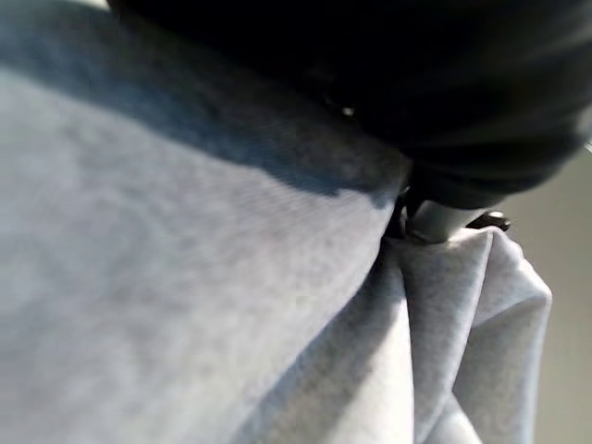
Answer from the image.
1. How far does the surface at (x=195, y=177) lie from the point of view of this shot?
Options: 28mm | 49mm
49mm
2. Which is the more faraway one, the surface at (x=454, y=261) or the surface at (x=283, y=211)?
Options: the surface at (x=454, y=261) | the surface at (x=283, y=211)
the surface at (x=454, y=261)
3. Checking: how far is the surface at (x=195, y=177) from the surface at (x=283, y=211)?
17mm.
